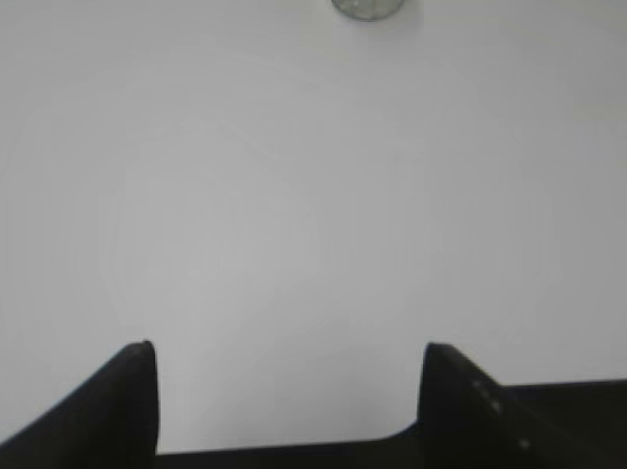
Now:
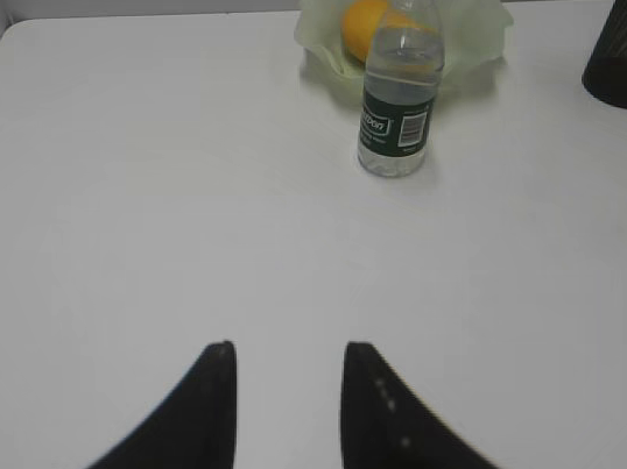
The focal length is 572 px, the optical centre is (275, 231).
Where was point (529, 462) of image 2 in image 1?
[485, 339]
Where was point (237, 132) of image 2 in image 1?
out of view
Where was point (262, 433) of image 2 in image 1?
[219, 313]
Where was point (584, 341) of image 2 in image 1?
[554, 215]
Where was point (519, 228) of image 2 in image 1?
[502, 87]
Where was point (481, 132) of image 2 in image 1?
out of view
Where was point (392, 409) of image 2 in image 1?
on the gripper
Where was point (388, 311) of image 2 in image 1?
[355, 182]
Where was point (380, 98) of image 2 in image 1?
out of view
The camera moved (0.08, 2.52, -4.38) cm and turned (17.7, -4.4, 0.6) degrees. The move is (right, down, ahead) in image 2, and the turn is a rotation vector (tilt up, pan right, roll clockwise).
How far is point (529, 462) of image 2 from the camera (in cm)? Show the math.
Same point in image 1: (485, 339)
Lens distortion: small
Without the rotation = (485, 339) rotated by (-17.7, 4.4, -0.6) degrees = (568, 545)
Disparity in y = 545 - 462 = 83 px
Pixels from centre = 545 - 231 = 314 px
Depth = (focal length * move down - pixels from centre * move ahead) / disparity = (572 * 2.52 - 314 * (-4.38)) / 83 = (1441.44 - (-1375.32)) / 83 = 2816.76 / 83 = 33.9 cm
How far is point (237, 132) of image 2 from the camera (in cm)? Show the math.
Same point in image 1: out of view, so can't triangulate
Depth by eye: about 54.2 cm
